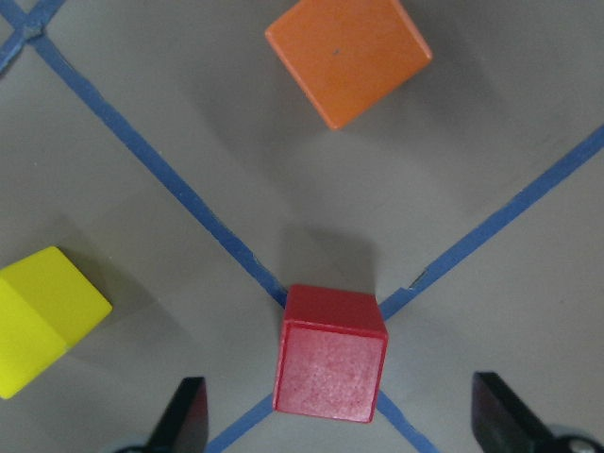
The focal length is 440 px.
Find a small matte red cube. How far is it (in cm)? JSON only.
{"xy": [334, 335], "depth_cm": 20.2}
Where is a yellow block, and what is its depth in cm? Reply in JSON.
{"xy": [51, 306], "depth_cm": 21.6}
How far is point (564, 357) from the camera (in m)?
0.252
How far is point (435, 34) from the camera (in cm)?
21.6
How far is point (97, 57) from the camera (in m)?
0.224
